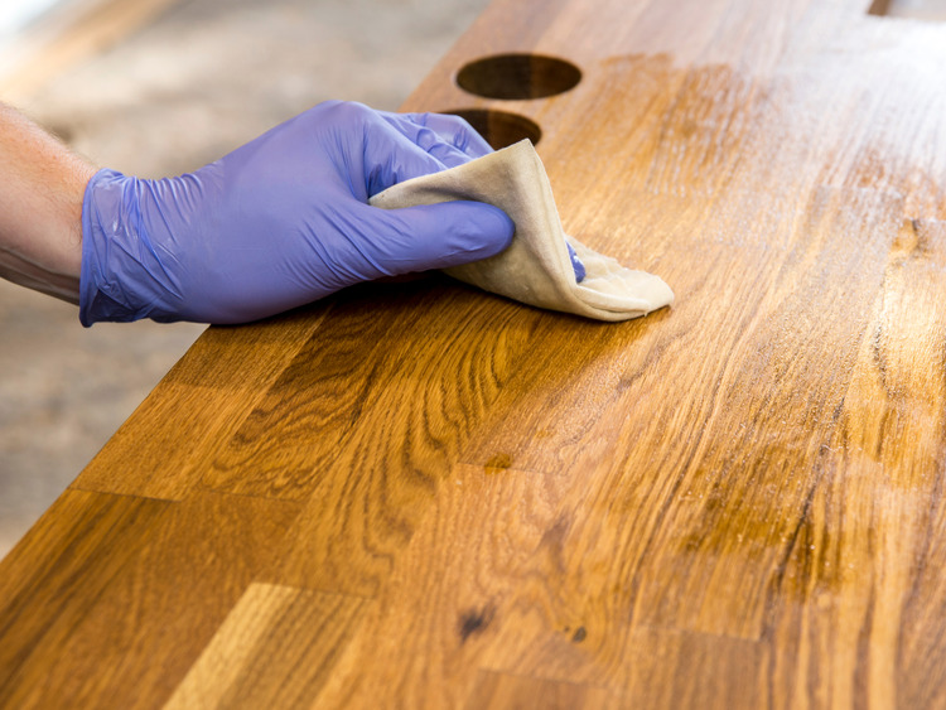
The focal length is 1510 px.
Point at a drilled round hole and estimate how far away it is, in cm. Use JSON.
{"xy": [519, 76], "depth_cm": 91.7}
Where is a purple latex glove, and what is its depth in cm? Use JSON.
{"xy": [280, 220], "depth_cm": 68.5}
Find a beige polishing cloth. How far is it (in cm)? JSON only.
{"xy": [531, 241], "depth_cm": 67.1}
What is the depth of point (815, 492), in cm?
60.1
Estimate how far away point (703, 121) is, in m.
0.830
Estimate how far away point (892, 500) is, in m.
0.597
